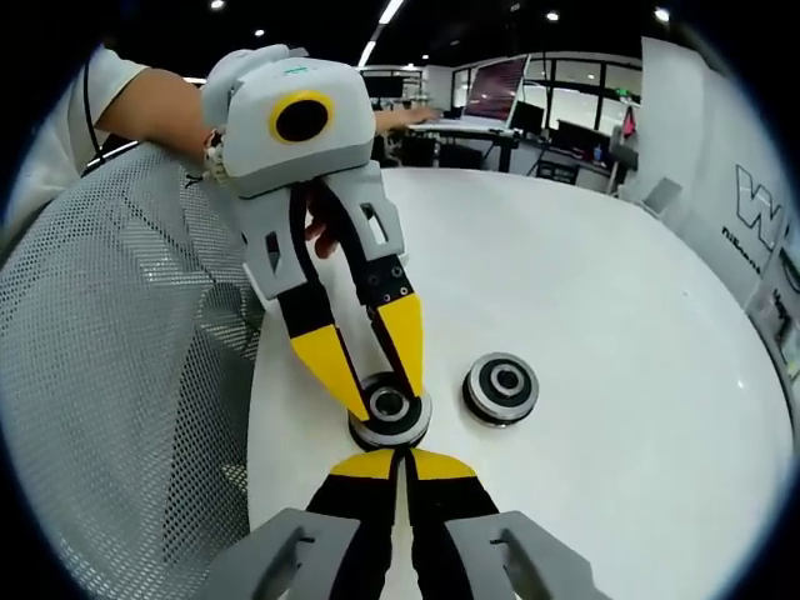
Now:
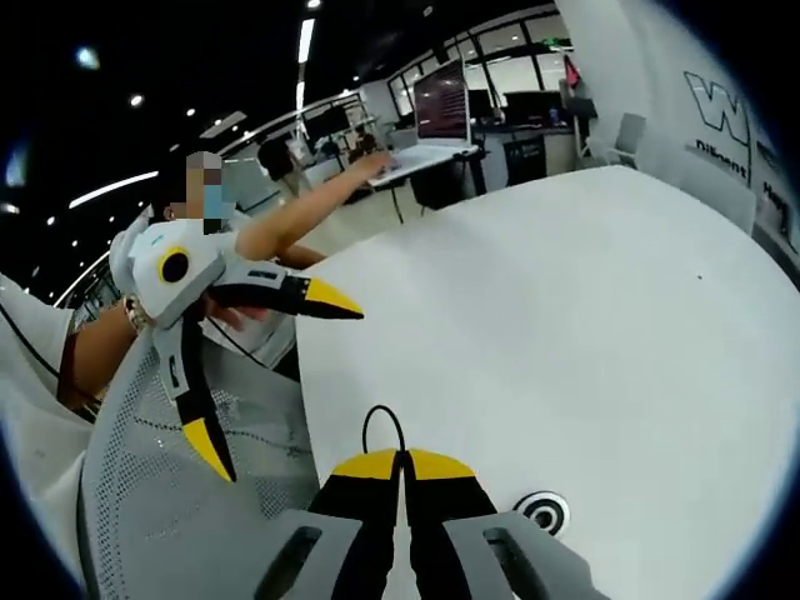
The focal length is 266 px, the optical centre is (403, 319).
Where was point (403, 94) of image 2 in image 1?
[463, 87]
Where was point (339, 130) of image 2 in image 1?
[390, 97]
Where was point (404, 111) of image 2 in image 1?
[457, 104]
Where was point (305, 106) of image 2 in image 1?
[367, 66]
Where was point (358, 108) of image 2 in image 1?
[415, 85]
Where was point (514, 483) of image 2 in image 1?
[474, 351]
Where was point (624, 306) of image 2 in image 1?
[607, 273]
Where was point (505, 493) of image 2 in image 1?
[462, 357]
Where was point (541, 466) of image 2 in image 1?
[506, 346]
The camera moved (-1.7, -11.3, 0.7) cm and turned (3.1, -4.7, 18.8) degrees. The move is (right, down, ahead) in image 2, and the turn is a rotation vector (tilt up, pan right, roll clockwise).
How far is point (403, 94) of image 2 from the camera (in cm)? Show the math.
Match in image 1: (463, 87)
Lens distortion: too large to triangulate
Depth: about 321.2 cm
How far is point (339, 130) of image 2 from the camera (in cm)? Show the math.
Match in image 1: (390, 97)
Lens distortion: too large to triangulate
Depth: about 245.3 cm
